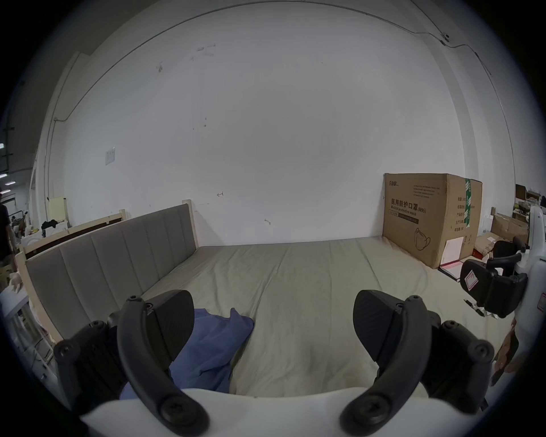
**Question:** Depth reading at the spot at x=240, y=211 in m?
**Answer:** ~1.147 m

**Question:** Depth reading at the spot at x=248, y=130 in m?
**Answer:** ~1.018 m

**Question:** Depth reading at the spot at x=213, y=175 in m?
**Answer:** ~1.098 m

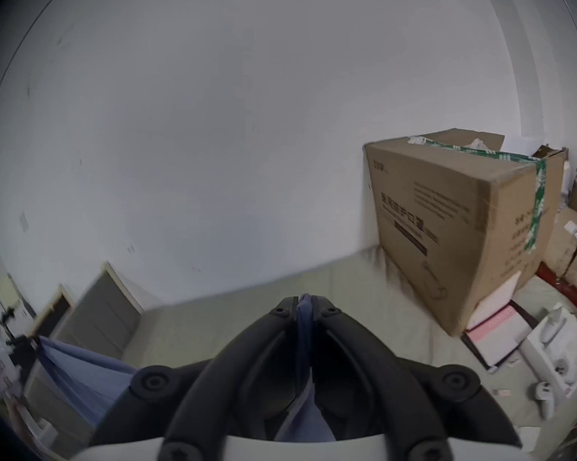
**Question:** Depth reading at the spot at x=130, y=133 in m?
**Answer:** ~0.658 m

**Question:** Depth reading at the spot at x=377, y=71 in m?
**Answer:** ~0.600 m

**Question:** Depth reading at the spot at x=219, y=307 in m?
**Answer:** ~0.948 m

